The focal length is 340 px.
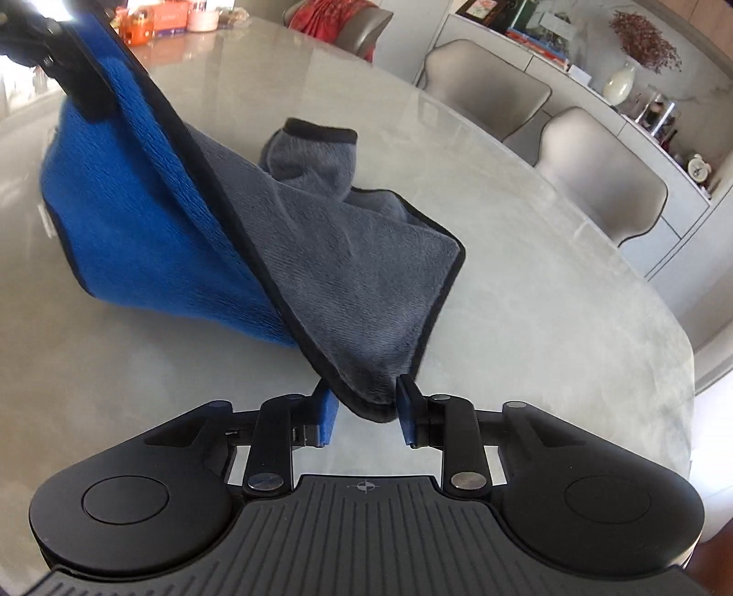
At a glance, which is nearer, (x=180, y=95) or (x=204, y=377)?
(x=204, y=377)

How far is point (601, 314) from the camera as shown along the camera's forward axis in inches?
12.85

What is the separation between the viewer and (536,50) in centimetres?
99.7

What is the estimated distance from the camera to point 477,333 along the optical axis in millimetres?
244

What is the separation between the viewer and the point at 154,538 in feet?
0.11

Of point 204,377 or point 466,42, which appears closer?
point 204,377

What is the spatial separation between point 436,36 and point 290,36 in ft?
2.72

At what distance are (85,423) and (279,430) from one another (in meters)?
0.13

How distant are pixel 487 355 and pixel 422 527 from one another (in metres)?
0.21

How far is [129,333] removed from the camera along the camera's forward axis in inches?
6.28

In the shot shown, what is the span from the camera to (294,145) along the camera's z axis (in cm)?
18.8

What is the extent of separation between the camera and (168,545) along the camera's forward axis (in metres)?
0.03

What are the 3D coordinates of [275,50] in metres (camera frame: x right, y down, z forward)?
(-0.194, -0.526, 0.553)

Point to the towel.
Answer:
(344, 257)

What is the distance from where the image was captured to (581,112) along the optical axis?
826 mm

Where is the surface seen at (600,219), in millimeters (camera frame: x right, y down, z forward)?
(738, -266, 890)

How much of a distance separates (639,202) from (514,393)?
0.97 metres

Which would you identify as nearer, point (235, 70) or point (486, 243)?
point (486, 243)
